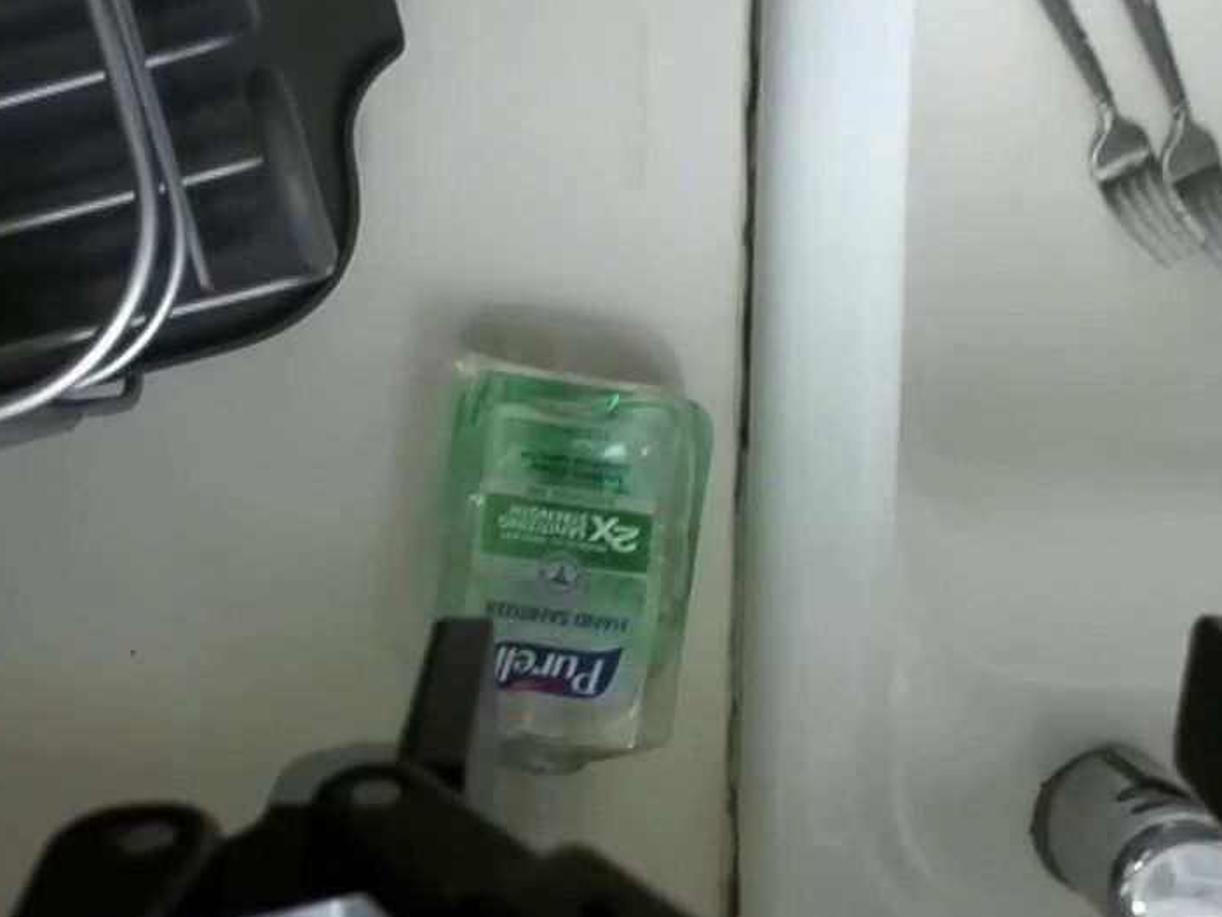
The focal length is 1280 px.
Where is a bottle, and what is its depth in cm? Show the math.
Position in the image: (579, 452)
Edges: (534, 769), (590, 381)
Apparent size = sqrt((590 - 534)^2 + (769 - 381)^2) = 392 px
Actual size ≈ 10.9 cm
Distance from the camera = focal length * actual size / apparent size = 1280 * 10.9 / 392 = 35.6 cm
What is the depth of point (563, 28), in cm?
36.5
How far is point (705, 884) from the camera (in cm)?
39.8
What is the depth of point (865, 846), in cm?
38.5
